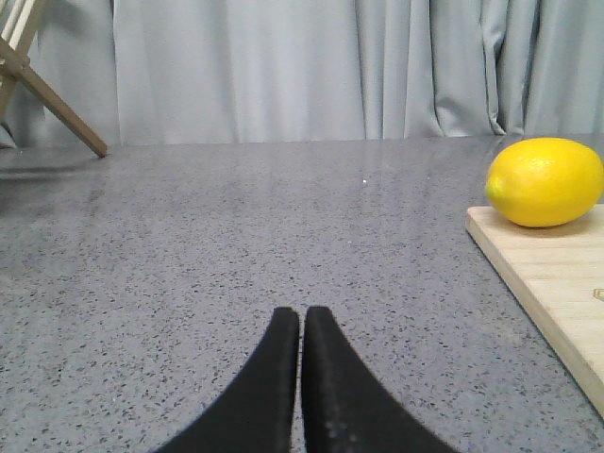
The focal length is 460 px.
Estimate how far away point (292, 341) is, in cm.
9.3
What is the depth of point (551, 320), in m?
0.248
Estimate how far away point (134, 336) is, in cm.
27.7
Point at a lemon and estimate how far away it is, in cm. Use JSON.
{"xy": [545, 179], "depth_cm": 31.6}
